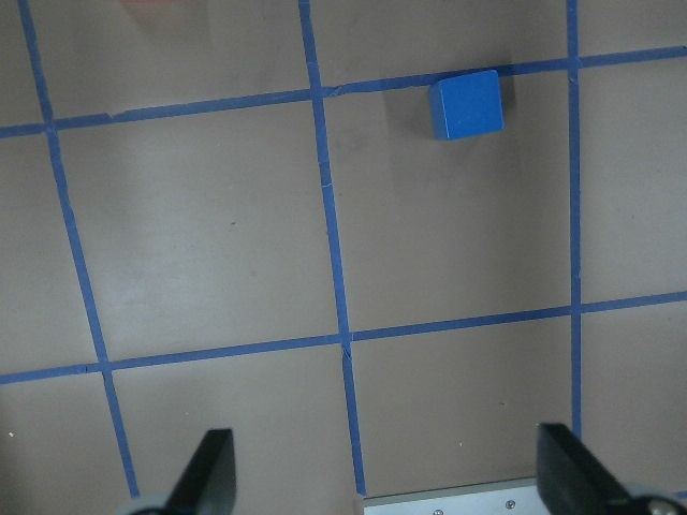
i wonder if the blue block is wider than 2 cm
A: Yes B: No
=> A
